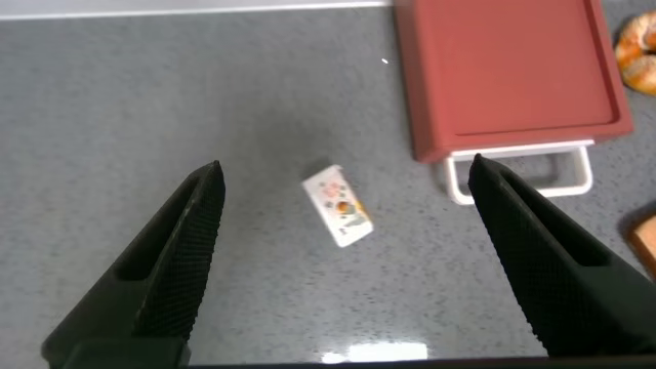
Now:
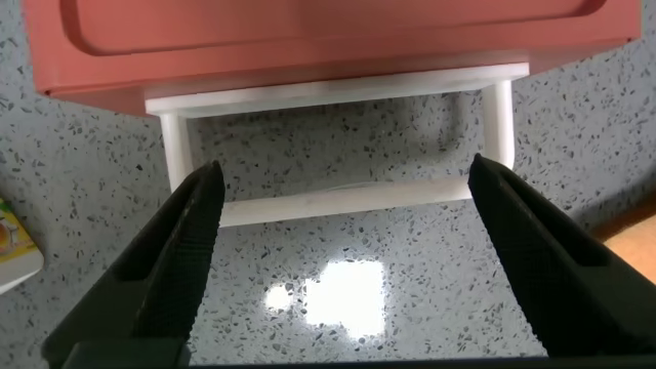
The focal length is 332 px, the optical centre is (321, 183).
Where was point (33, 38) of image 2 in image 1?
[438, 130]
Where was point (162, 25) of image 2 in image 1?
[474, 127]
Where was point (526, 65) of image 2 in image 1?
[592, 140]
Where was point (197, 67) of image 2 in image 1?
[488, 139]
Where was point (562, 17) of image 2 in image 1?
[605, 124]
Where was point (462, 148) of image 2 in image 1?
[559, 180]
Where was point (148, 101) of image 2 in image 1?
[454, 152]
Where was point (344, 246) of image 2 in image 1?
hidden
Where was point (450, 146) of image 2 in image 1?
[554, 179]
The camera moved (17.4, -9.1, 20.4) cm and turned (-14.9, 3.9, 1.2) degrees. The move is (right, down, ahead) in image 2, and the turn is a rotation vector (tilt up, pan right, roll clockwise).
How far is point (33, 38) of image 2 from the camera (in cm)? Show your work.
Match in image 1: (438, 130)
Lens distortion: small
Without the rotation = (438, 130) rotated by (14.9, -3.9, -1.2) degrees = (419, 35)
Parallax in x = 419 - 33 = 386 px
Pixels from centre = 419 - 321 = 98 px
Depth = (focal length · move right - pixels from centre · move ahead) / parallax = (332 · 17.4 - 98 · 20.4) / 386 = (5776.8 - 1999.2) / 386 = 3777.6 / 386 = 9.8 cm
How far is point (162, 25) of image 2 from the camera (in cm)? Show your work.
Match in image 1: (474, 127)
Lens distortion: small
Without the rotation = (474, 127) rotated by (14.9, -3.9, -1.2) degrees = (456, 32)
Parallax in x = 456 - 162 = 294 px
Pixels from centre = 456 - 321 = 135 px
Depth = (focal length · move right - pixels from centre · move ahead) / parallax = (332 · 17.4 - 135 · 20.4) / 294 = (5776.8 - 2754) / 294 = 3022.8 / 294 = 10.3 cm
